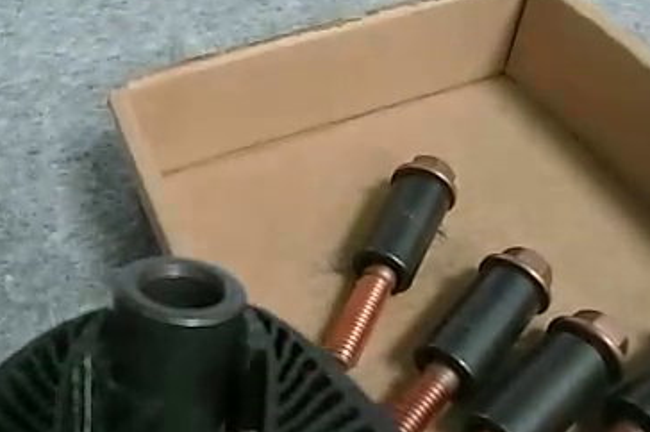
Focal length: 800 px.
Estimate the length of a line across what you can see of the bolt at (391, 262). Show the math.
Physical size ≈ 1.6 cm
Endpoints: (361, 248), (416, 275)
Apparent size = √((416 - 361)² + (275 - 248)²) = 61 px
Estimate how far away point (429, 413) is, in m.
0.194
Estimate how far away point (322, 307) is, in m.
0.228
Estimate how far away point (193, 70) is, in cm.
25.0
